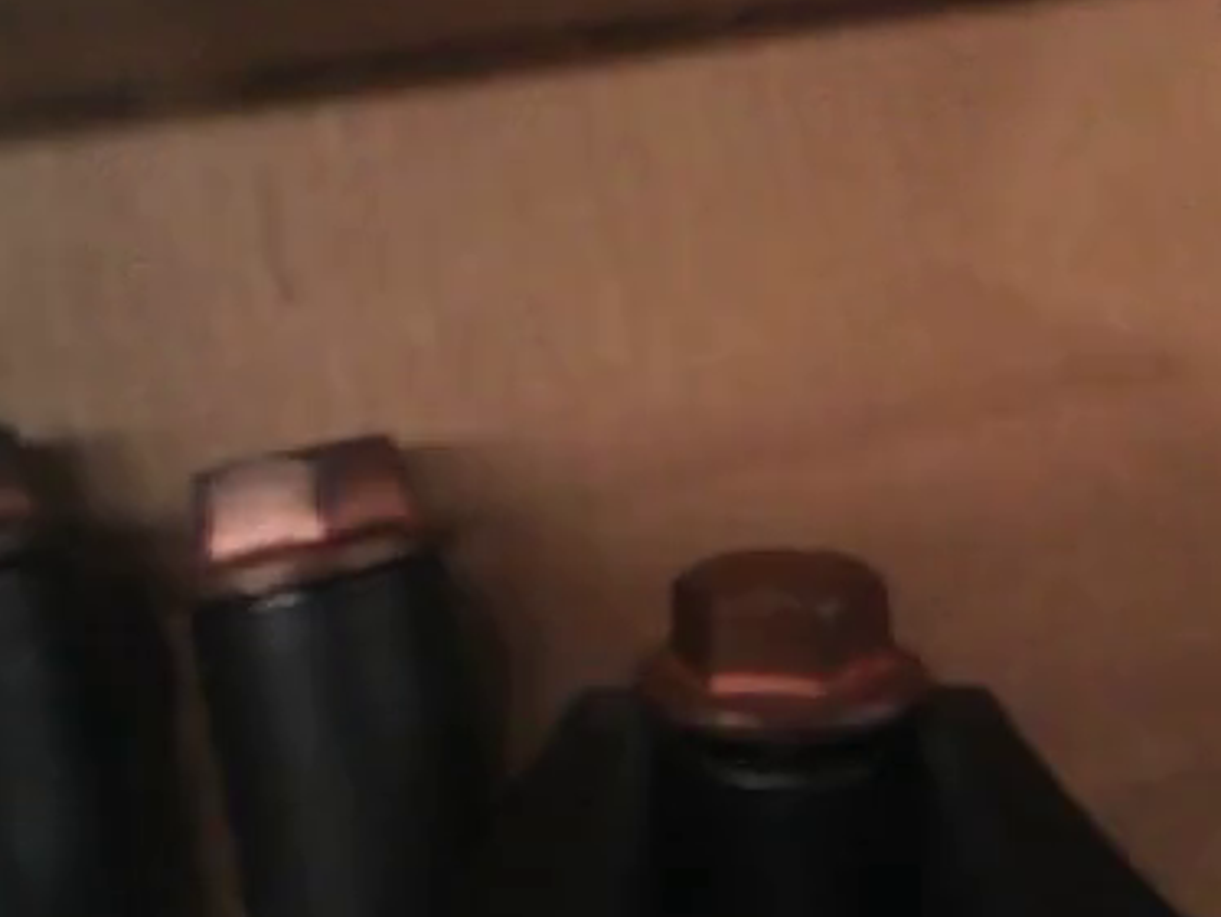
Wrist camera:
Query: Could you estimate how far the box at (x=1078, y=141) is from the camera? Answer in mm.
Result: 144 millimeters, roughly.
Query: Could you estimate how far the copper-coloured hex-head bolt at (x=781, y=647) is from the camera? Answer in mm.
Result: 103 millimeters, roughly.
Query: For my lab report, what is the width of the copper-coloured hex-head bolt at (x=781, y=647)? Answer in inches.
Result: Roughly 0.6 inches.
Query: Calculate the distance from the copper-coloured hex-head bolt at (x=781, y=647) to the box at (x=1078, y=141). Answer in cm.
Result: It comes to 6.2 centimeters.
